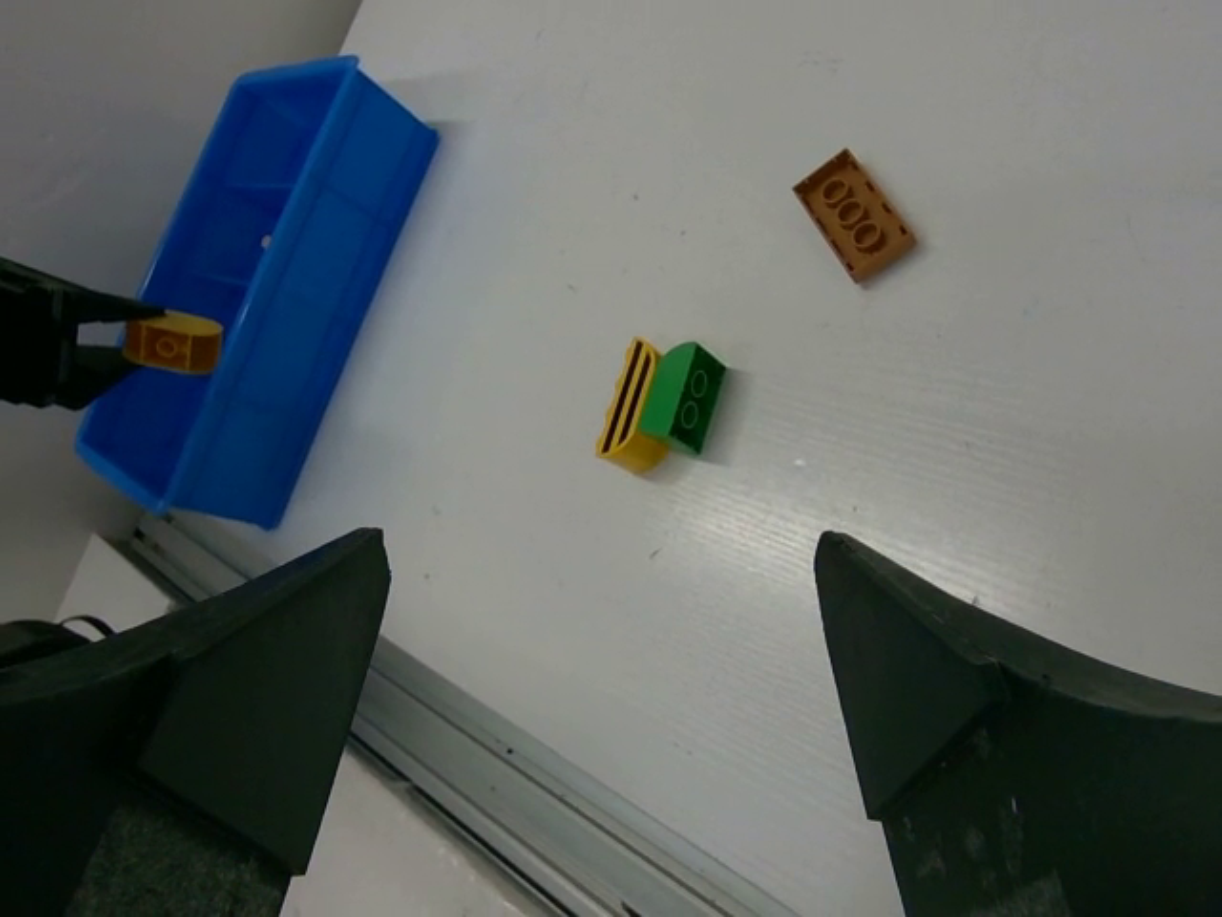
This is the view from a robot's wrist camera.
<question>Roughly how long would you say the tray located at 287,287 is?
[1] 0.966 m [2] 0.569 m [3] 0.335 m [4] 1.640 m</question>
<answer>3</answer>
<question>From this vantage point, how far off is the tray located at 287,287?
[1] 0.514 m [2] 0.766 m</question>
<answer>1</answer>
